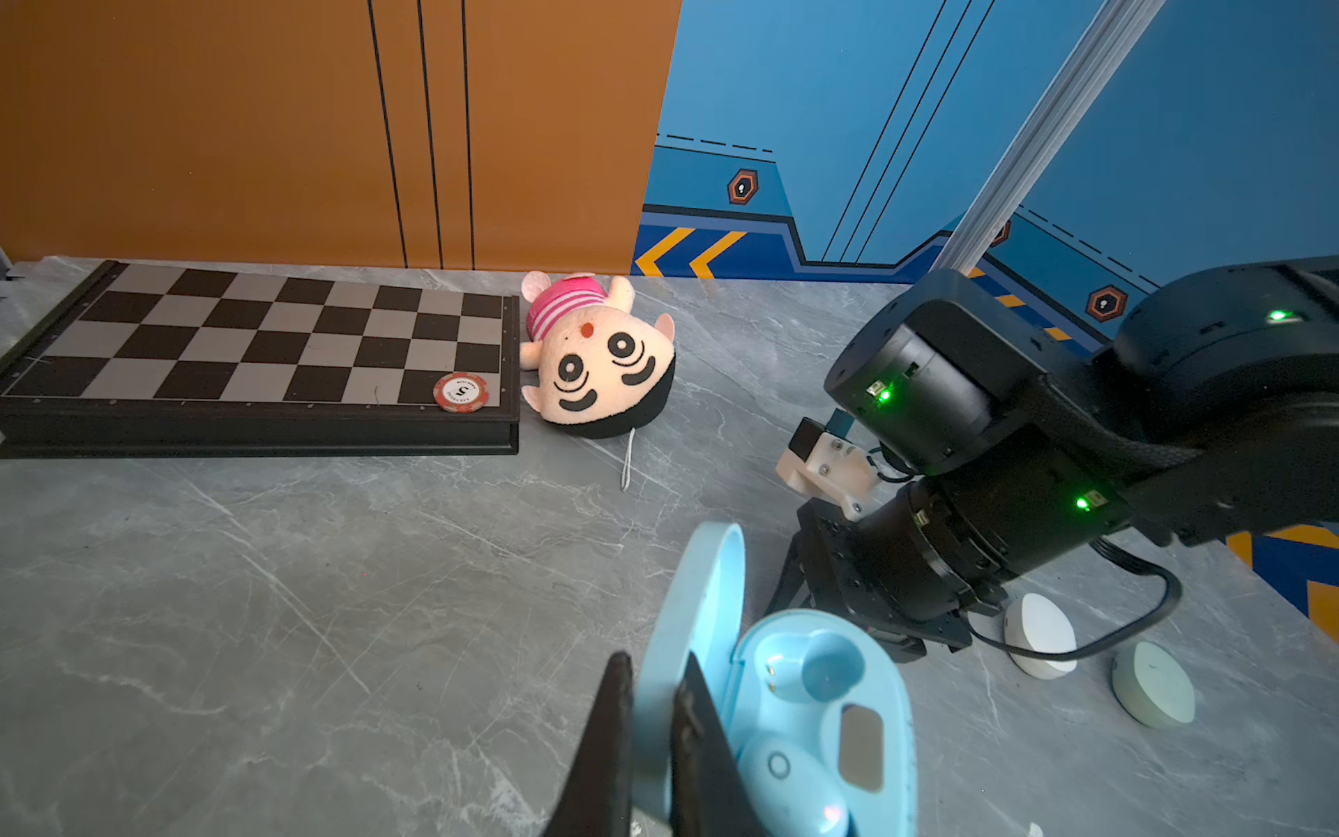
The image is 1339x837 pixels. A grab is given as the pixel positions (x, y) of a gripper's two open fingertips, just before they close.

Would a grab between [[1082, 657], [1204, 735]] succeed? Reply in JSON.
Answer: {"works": true}

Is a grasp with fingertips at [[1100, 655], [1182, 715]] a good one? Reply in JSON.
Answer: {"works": true}

